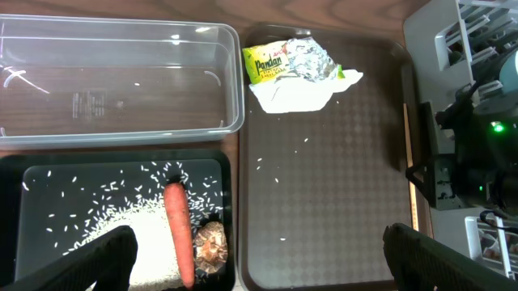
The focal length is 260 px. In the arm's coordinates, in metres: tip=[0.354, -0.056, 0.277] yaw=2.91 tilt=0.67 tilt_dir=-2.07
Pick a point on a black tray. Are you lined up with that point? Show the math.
Black tray: pixel (16, 175)
Where the gripper would land if lowered straight down: (217, 206)
Error right in the image ~ -0.247 m
Error up in the image ~ 0.037 m
Image right, in the arm's axes = (cos(yaw), sin(yaw)) = (cos(2.91), sin(2.91)) = (-0.973, 0.230)
Image up, in the arm's axes = (-sin(yaw), cos(yaw)) = (-0.230, -0.973)
Move = error right * image right + error up * image up = -0.247 * (-0.973, 0.230) + 0.037 * (-0.230, -0.973) = (0.232, -0.093) m
New position = tip + move = (0.354, -0.056) + (0.232, -0.093) = (0.586, -0.149) m
Length of the move = sqrt(0.232**2 + (-0.093)**2) = 0.250 m
Lined up (within 0.02 m)? 0.250 >= 0.02, so no
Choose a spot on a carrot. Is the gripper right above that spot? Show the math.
Carrot: pixel (179, 230)
Where the gripper would land if lowered straight down: (217, 206)
Error right in the image ~ -0.049 m
Error up in the image ~ -0.029 m
Image right, in the arm's axes = (cos(yaw), sin(yaw)) = (cos(2.91), sin(2.91)) = (-0.973, 0.230)
Image up, in the arm's axes = (-sin(yaw), cos(yaw)) = (-0.230, -0.973)
Move = error right * image right + error up * image up = -0.049 * (-0.973, 0.230) + (-0.029) * (-0.230, -0.973) = (0.054, 0.017) m
New position = tip + move = (0.354, -0.056) + (0.054, 0.017) = (0.408, -0.039) m
Length of the move = sqrt(0.054**2 + 0.017**2) = 0.057 m
Lined up (within 0.02 m)? 0.057 >= 0.02, so no
